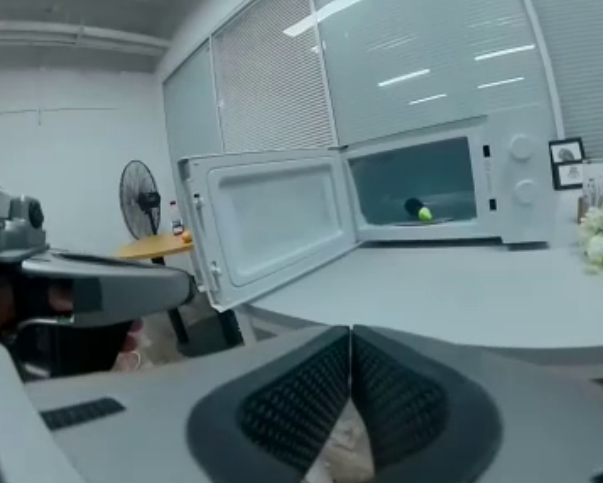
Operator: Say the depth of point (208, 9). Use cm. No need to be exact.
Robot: 174 centimetres.
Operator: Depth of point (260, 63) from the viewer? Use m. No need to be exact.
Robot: Approximately 1.52 metres.
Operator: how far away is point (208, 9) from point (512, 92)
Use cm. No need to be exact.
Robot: ~252 centimetres
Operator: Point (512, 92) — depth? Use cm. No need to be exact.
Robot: Its depth is about 69 centimetres.
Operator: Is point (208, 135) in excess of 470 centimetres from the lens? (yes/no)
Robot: no
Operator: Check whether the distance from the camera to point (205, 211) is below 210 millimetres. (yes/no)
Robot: no
